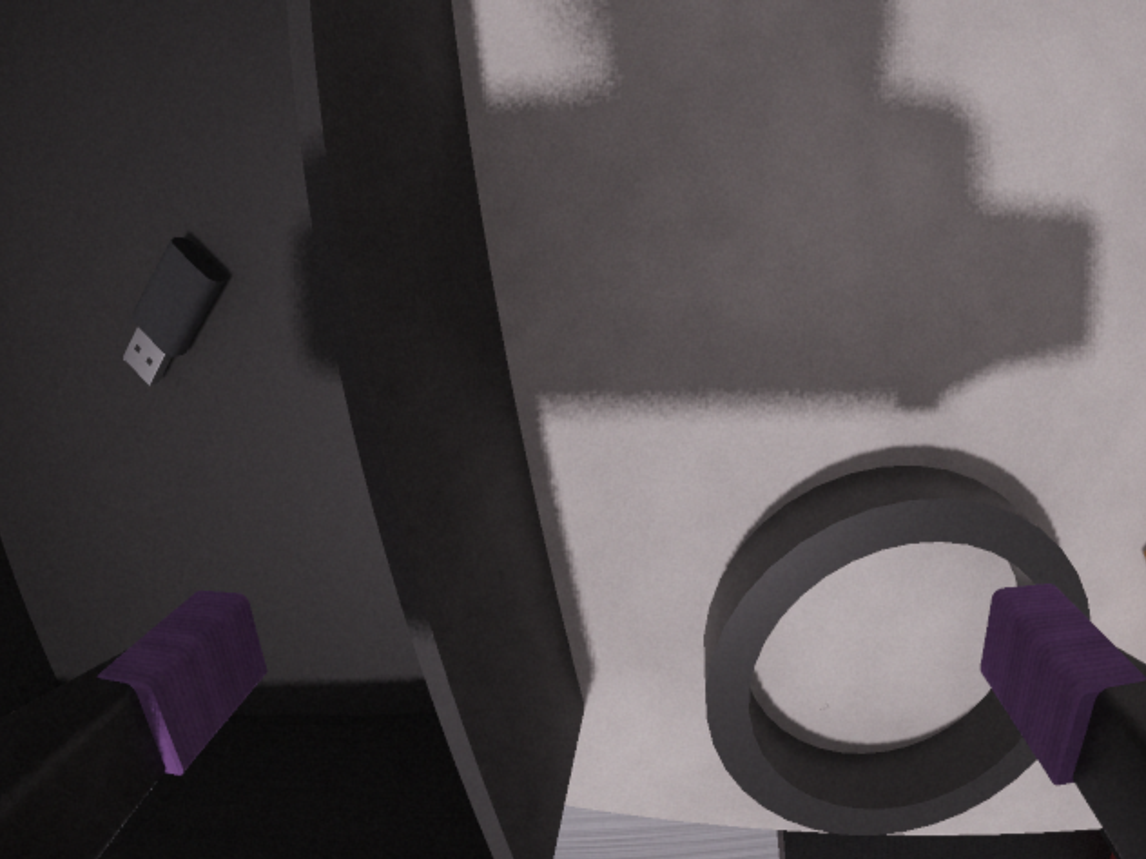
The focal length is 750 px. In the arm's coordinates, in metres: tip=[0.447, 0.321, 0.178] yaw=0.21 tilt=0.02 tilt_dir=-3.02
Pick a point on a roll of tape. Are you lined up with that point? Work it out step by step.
Roll of tape: pixel (798, 562)
Where the gripper would land: (642, 463)
Error right in the image ~ 0.034 m
Error up in the image ~ -0.015 m
Image right, in the arm's axes = (cos(yaw), sin(yaw)) = (cos(0.21), sin(0.21)) = (0.978, 0.208)
Image up, in the arm's axes = (-sin(yaw), cos(yaw)) = (-0.208, 0.978)
Move = error right * image right + error up * image up = 0.034 * (0.978, 0.208) + (-0.015) * (-0.208, 0.978) = (0.036, -0.008) m
Target = tip + move = (0.447, 0.321) + (0.036, -0.008) = (0.483, 0.313) m
Length of the move = sqrt(0.036**2 + (-0.008)**2) = 0.037 m
Lined up (within 0.02 m)? 0.037 >= 0.02, so no
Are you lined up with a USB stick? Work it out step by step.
USB stick: pixel (173, 307)
Where the gripper would land: (642, 463)
Error right in the image ~ -0.115 m
Error up in the image ~ 0.044 m
Image right, in the arm's axes = (cos(yaw), sin(yaw)) = (cos(0.21), sin(0.21)) = (0.978, 0.208)
Image up, in the arm's axes = (-sin(yaw), cos(yaw)) = (-0.208, 0.978)
Move = error right * image right + error up * image up = -0.115 * (0.978, 0.208) + 0.044 * (-0.208, 0.978) = (-0.122, 0.019) m
Target = tip + move = (0.447, 0.321) + (-0.122, 0.019) = (0.325, 0.340) m
Length of the move = sqrt((-0.122)**2 + 0.019**2) = 0.123 m
Lined up (within 0.02 m)? 0.123 >= 0.02, so no
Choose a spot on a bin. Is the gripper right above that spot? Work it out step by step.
Bin: pixel (234, 424)
Where the gripper would land: (642, 463)
Error right in the image ~ -0.106 m
Error up in the image ~ 0.011 m
Image right, in the arm's axes = (cos(yaw), sin(yaw)) = (cos(0.21), sin(0.21)) = (0.978, 0.208)
Image up, in the arm's axes = (-sin(yaw), cos(yaw)) = (-0.208, 0.978)
Move = error right * image right + error up * image up = -0.106 * (0.978, 0.208) + 0.011 * (-0.208, 0.978) = (-0.106, -0.011) m
Target = tip + move = (0.447, 0.321) + (-0.106, -0.011) = (0.341, 0.310) m
Length of the move = sqrt((-0.106)**2 + (-0.011)**2) = 0.107 m
Lined up (within 0.02 m)? 0.107 >= 0.02, so no
